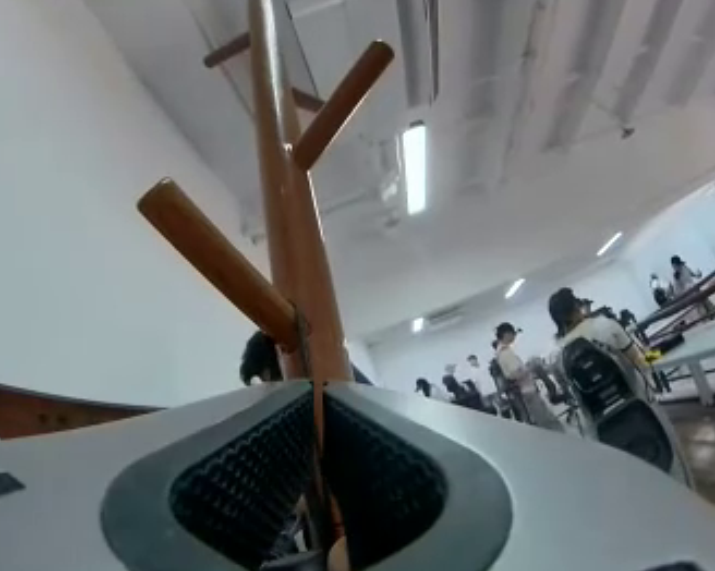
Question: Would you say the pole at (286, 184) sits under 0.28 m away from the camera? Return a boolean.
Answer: True

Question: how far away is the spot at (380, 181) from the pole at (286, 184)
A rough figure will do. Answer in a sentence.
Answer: That's roughly 2.5 m.

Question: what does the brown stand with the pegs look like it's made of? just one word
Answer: wood

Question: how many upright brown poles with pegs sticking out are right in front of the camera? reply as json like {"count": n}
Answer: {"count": 1}

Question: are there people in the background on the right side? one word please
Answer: yes

